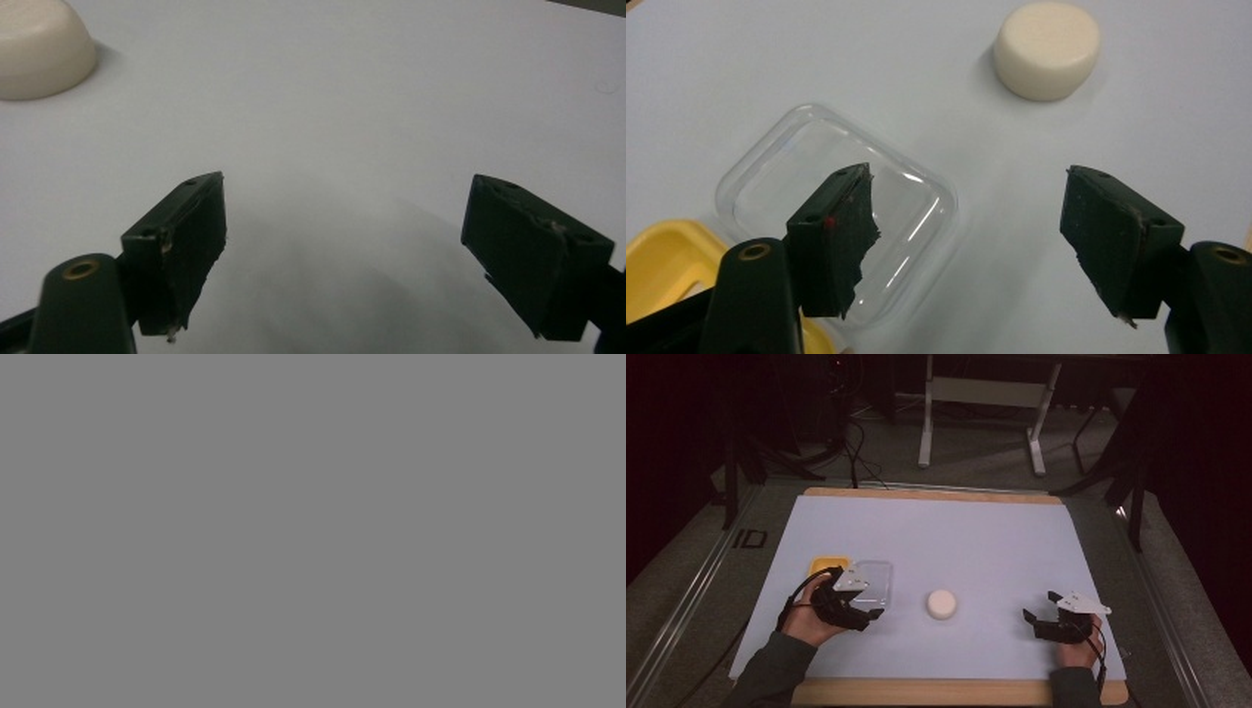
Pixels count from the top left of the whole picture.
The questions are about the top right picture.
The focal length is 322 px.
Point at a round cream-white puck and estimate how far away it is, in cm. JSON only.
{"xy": [1047, 49], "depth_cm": 19.6}
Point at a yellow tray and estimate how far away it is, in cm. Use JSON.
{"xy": [663, 261], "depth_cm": 17.2}
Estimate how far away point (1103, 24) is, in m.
0.247
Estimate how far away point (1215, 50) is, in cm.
22.9
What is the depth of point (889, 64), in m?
0.246
